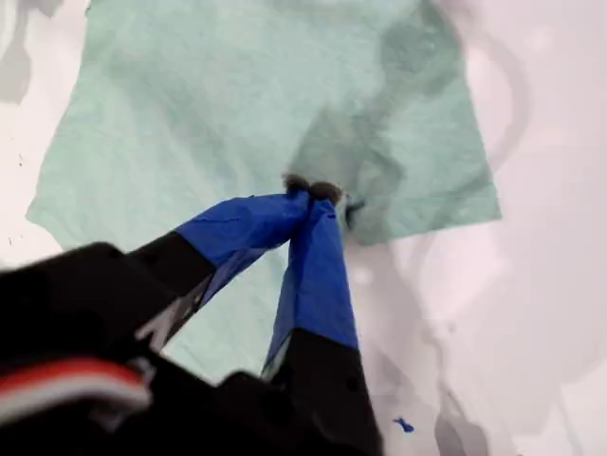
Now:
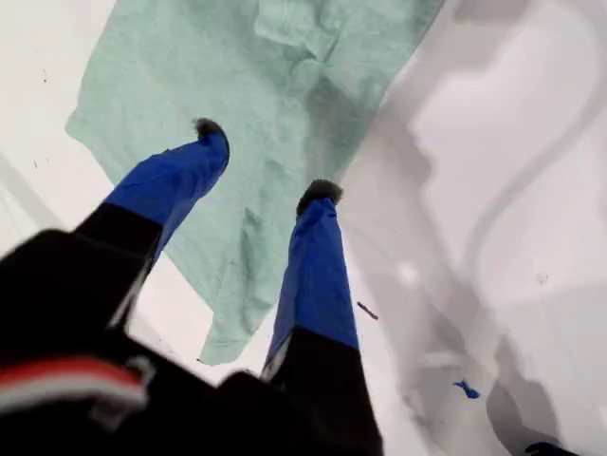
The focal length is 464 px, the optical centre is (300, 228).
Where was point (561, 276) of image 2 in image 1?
[466, 323]
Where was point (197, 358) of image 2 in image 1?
hidden
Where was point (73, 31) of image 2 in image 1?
[47, 125]
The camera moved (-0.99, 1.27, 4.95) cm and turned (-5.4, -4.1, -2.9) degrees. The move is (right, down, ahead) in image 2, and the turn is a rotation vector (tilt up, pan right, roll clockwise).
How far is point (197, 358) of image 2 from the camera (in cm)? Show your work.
In image 1: hidden, so can't triangulate
Depth by eye ≈ 35.7 cm
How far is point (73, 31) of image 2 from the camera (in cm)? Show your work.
In image 1: (47, 125)
Lens distortion: small
Corrected for the turn = (47, 125) rotated by (5.4, 4.1, 2.9) degrees = (89, 71)
Parallax in y = 71 − 31 = 40 px
Pixels from centre = 71 − 228 = -157 px
Depth = (focal length × move down − pixels from centre × move ahead) / parallax = (464 × 1.27 − (-157) × 4.95) / 40 = (589.28 − (-777.15)) / 40 = 1366.43 / 40 = 34.2 cm
